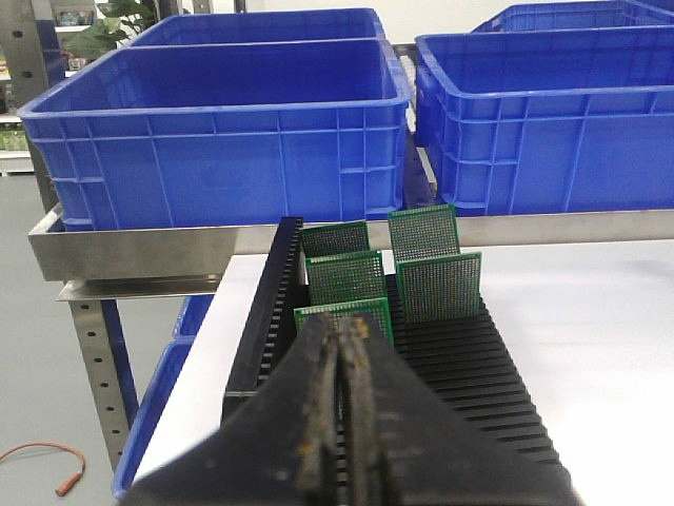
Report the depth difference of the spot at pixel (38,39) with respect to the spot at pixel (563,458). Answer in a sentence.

In this image, the spot at pixel (38,39) is behind the spot at pixel (563,458) by roughly 12.5 in.

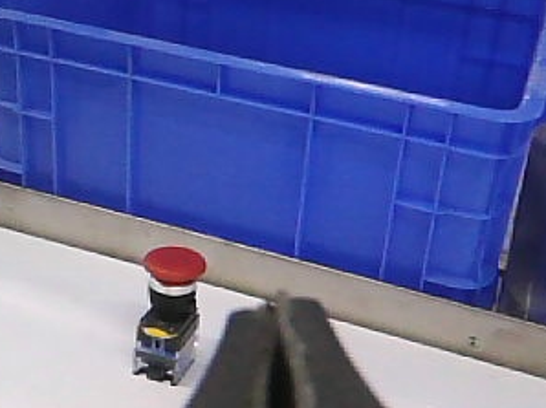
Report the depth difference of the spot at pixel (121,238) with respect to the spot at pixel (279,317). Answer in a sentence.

In this image, the spot at pixel (121,238) is behind the spot at pixel (279,317) by roughly 23.4 in.

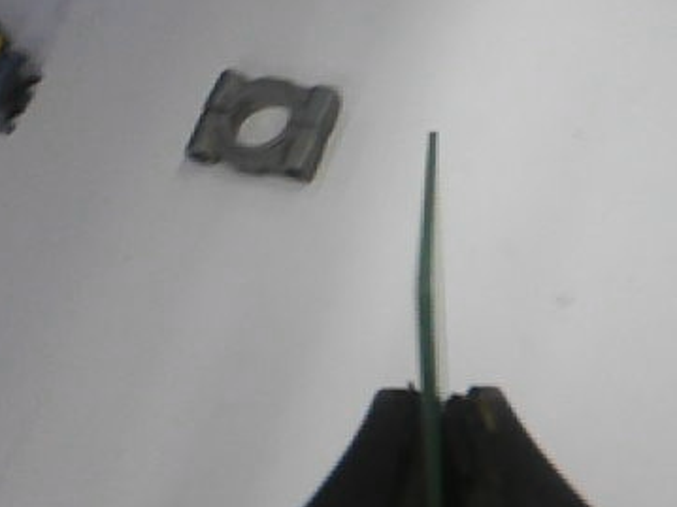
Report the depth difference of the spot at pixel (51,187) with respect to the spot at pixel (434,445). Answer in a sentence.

In this image, the spot at pixel (51,187) is behind the spot at pixel (434,445) by roughly 11.0 in.

